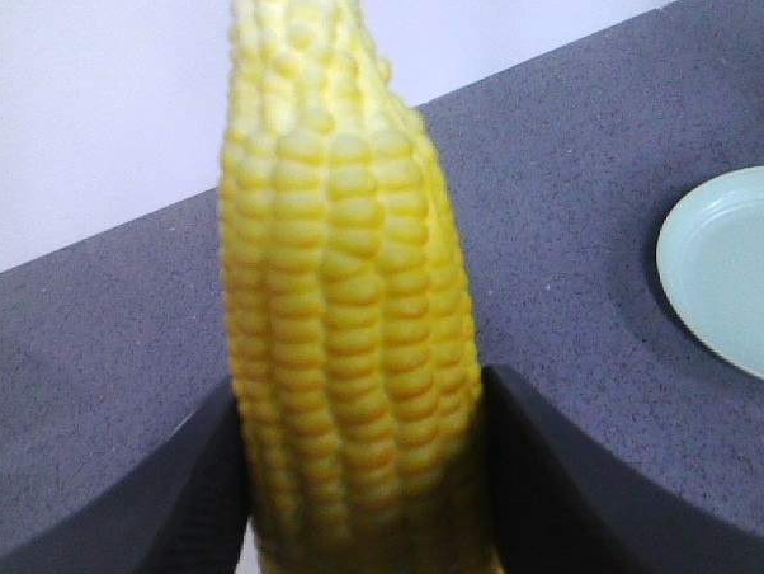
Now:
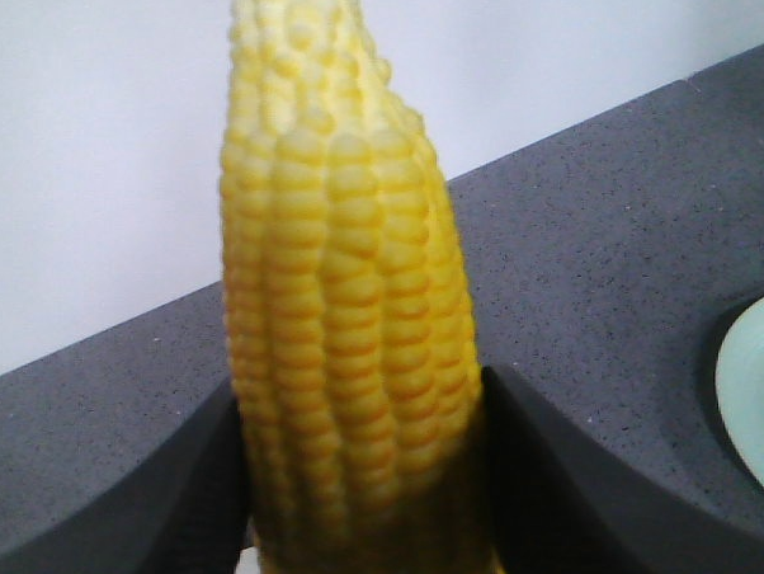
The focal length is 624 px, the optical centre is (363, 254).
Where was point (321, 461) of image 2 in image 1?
moved
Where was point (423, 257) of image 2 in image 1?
moved
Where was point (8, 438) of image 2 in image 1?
[42, 307]
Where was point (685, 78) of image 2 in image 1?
[661, 7]
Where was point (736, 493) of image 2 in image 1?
[669, 340]
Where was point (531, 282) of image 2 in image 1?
[506, 179]
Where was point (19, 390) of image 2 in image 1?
[52, 269]
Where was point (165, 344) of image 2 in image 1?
[181, 232]
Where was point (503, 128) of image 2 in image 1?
[489, 47]
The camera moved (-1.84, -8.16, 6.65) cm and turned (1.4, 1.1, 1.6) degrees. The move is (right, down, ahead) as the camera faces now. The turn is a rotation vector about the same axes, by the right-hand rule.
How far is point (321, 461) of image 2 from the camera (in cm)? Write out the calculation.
In image 1: it moved, so can't triangulate
Estimated depth ~ 9.3 cm
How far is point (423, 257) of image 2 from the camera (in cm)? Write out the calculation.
In image 1: it moved, so can't triangulate
Estimated depth ~ 9.3 cm
